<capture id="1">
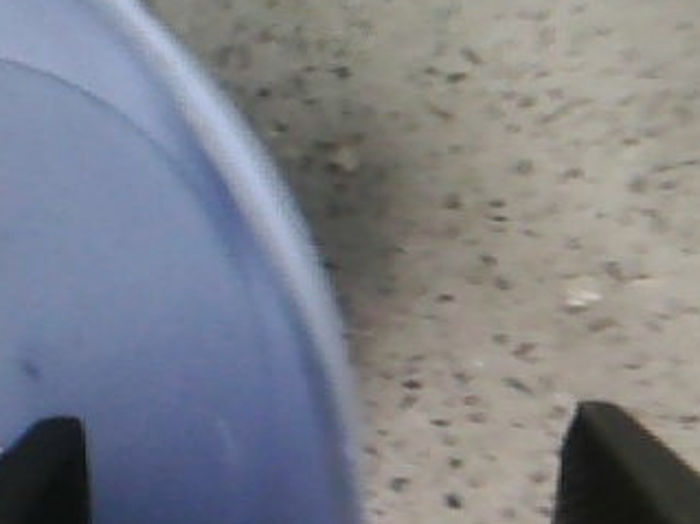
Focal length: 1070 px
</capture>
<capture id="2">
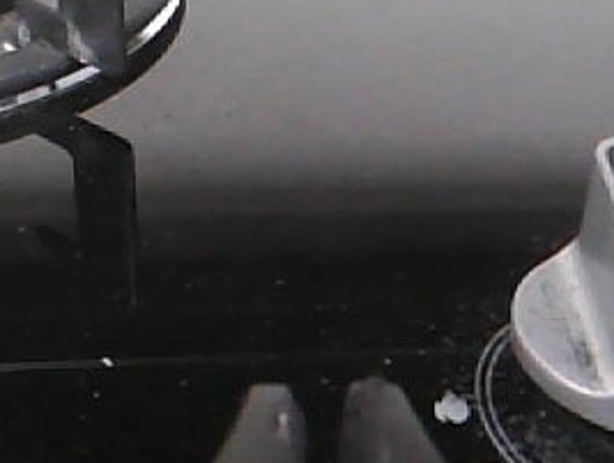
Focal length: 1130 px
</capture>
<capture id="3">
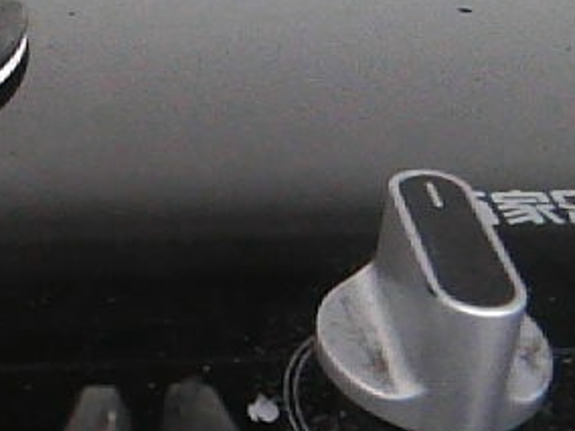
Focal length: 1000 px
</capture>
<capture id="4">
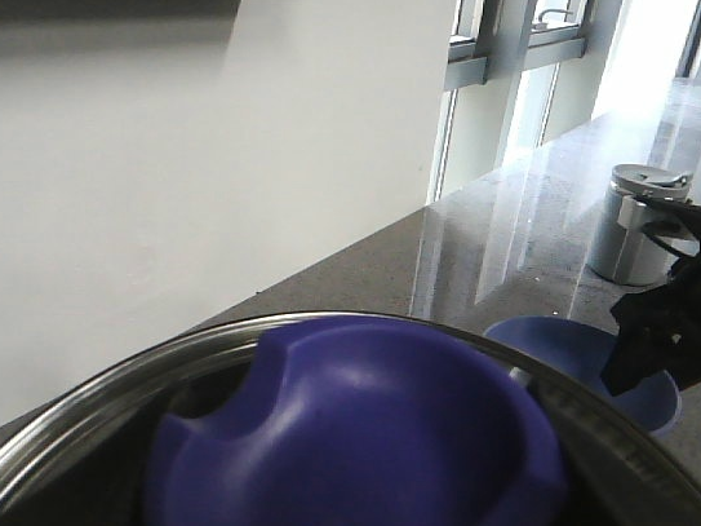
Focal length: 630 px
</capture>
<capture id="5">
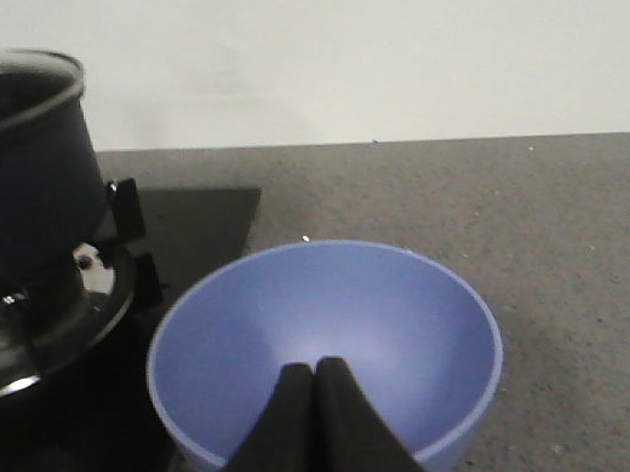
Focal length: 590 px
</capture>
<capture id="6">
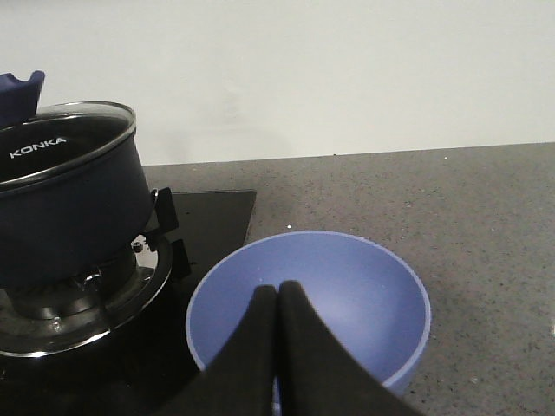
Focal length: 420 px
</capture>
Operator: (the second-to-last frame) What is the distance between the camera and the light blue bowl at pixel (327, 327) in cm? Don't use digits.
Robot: Thirty-four centimetres
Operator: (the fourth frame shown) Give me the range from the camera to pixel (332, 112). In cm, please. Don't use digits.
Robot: Sixty-five centimetres
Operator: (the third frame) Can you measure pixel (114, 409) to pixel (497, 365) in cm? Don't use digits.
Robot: Nine centimetres
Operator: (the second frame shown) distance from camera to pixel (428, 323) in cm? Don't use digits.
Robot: Twenty-two centimetres
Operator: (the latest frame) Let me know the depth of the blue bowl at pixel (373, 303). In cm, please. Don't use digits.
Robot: Thirty-two centimetres
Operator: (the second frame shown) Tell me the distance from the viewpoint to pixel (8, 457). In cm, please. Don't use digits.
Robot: Nineteen centimetres
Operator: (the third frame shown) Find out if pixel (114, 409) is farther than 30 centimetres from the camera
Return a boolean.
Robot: False
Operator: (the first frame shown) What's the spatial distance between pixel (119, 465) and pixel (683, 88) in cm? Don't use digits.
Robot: Eleven centimetres
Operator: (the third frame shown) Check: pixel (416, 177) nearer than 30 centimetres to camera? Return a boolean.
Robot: True
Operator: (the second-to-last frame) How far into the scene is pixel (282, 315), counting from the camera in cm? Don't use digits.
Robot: Thirty-four centimetres
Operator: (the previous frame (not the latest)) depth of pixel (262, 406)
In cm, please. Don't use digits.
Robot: Thirty-one centimetres
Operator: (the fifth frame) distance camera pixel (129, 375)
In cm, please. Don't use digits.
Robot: Thirty-four centimetres
